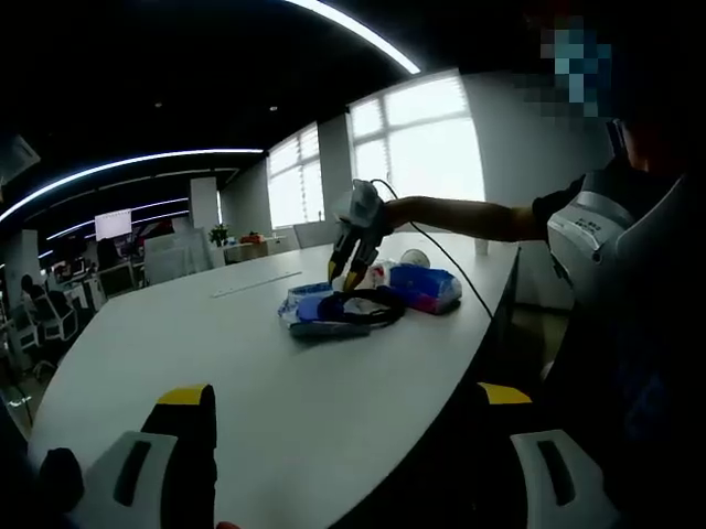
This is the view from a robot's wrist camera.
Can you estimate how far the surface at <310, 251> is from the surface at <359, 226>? about 0.85 meters
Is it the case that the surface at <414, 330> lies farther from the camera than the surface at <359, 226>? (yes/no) no
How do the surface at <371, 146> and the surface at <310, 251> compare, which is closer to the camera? the surface at <310, 251>
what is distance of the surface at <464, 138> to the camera about 1.94 meters
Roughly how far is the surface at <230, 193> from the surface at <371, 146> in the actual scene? about 4.98 meters
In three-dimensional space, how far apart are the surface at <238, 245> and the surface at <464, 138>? about 3.36 meters
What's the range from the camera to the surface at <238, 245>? about 3.26 meters
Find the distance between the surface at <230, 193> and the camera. about 5.88 meters
